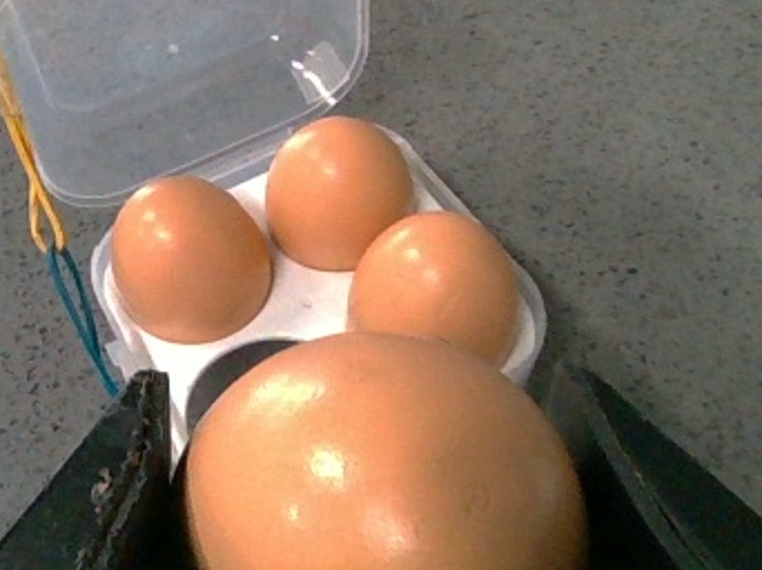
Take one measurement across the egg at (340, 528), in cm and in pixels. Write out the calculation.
Actual size ≈ 3.7 cm
Endpoints: (181, 528), (584, 528)
Apparent size = 584 − 181 = 403 px
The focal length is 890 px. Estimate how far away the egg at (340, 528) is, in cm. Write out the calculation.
Distance = focal length × actual size ÷ apparent size = 890 × 3.7 ÷ 403 = 8.2 cm
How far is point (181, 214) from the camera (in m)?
0.23
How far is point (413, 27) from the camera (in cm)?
37.0
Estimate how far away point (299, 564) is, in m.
0.08
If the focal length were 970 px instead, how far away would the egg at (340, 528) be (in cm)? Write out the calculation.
Distance = focal length × actual size ÷ apparent size = 970 × 3.7 ÷ 403 = 8.9 cm
